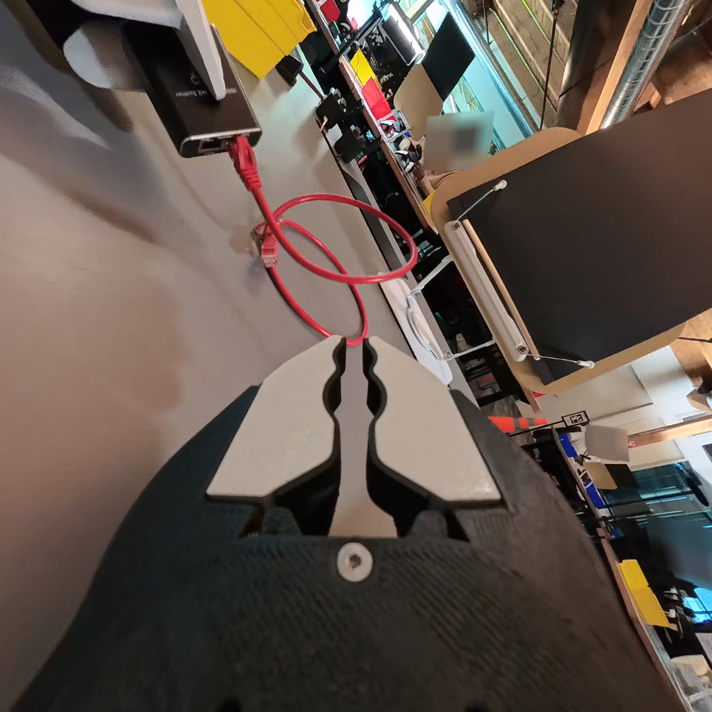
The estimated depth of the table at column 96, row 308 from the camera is 139mm.
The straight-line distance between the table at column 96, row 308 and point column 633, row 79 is 4609mm.
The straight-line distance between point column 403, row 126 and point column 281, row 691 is 2570mm.
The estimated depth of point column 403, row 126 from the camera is 2024mm.
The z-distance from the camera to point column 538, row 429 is 4971mm.
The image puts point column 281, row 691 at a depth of 38mm.
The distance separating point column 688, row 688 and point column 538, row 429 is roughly 3604mm.
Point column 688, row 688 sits 1632mm from the camera.
